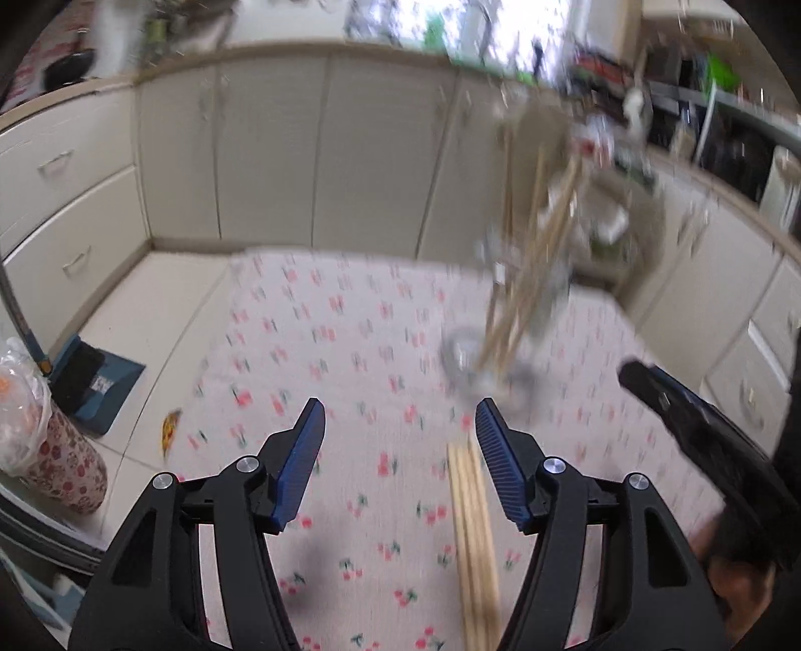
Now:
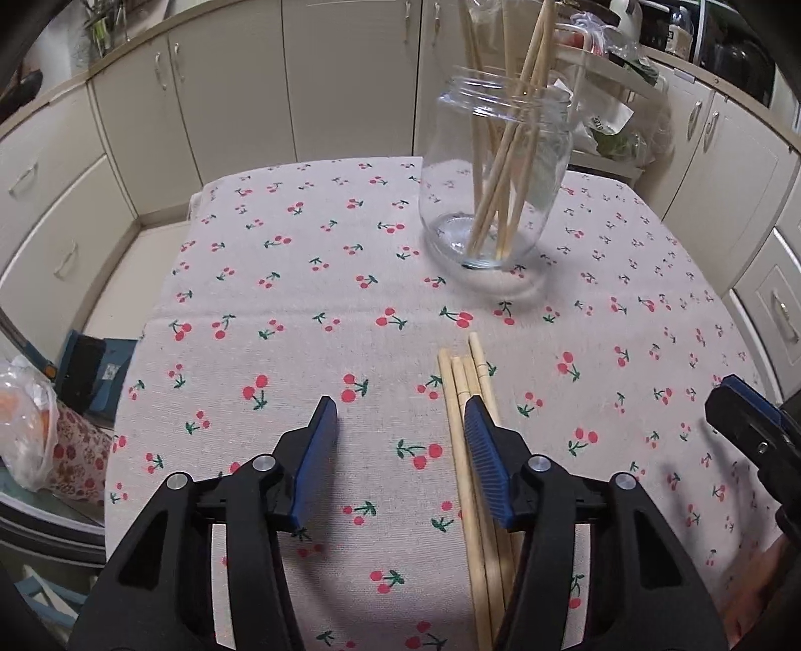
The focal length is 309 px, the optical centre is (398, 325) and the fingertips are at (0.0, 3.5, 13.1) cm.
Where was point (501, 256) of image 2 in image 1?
[498, 373]
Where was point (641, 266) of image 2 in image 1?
[609, 378]
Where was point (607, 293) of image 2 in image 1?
[577, 402]
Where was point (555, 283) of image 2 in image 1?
[537, 394]
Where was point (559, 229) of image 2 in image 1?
[546, 346]
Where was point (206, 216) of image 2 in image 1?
[253, 288]
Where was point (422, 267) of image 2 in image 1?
[437, 374]
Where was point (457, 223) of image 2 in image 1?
[467, 337]
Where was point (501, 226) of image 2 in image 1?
[502, 352]
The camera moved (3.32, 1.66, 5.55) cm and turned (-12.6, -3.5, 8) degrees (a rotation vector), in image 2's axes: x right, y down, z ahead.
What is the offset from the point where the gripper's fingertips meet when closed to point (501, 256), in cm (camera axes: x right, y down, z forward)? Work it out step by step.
In image 1: (498, 373)
Lens distortion: too large to triangulate
Depth by eye ≈ 18.4 cm
Right of the camera ≈ 6.5 cm
Down from the camera ≈ -4.4 cm
Offset = (right, down, depth) - fingertips = (6.5, -4.4, 18.4) - (0.0, 3.5, 13.1) = (6.5, -7.9, 5.3) cm
Would the fingertips close on that exact spot? no
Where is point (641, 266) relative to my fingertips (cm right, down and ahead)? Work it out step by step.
In image 1: (609, 378)
Lens distortion: too large to triangulate
Depth by eye ≈ 20.7 cm
Right of the camera ≈ 21.4 cm
Down from the camera ≈ -5.2 cm
Offset = (right, down, depth) - fingertips = (21.4, -5.2, 20.7) - (0.0, 3.5, 13.1) = (21.4, -8.7, 7.6) cm
Would the fingertips close on that exact spot? no
